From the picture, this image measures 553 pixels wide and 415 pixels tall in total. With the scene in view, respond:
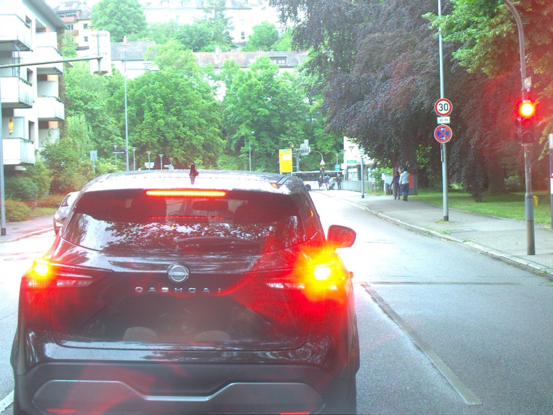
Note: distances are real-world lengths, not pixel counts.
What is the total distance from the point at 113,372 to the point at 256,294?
2.57 feet

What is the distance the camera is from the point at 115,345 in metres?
5.76

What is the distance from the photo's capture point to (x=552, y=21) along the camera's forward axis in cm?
3326

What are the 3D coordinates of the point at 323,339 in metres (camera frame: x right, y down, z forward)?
(0.23, 0.63, 5.73)

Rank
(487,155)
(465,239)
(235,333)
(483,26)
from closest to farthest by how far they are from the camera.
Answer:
1. (235,333)
2. (465,239)
3. (483,26)
4. (487,155)

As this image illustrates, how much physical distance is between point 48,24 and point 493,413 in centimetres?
6387

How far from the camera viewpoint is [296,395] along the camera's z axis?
18.6 ft

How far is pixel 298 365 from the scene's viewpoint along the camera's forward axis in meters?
5.71

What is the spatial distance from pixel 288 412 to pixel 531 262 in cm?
1728

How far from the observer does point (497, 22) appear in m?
32.7

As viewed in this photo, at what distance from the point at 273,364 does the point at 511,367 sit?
190 inches

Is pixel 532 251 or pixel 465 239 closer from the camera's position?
pixel 532 251

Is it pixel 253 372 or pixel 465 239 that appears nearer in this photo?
pixel 253 372

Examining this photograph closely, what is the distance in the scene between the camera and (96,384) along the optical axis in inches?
227

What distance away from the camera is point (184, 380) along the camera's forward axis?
572 centimetres

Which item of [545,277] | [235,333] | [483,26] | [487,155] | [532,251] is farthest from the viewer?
[487,155]

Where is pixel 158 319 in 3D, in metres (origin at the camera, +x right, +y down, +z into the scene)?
(-0.57, 0.54, 5.77)

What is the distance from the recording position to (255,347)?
5.78 meters

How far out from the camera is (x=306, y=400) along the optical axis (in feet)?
18.7

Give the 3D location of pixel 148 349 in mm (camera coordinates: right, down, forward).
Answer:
(-616, 683, 5718)

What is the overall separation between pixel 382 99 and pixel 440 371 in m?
47.4

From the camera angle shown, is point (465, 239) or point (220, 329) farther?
point (465, 239)

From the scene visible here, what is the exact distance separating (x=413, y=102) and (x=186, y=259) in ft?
150
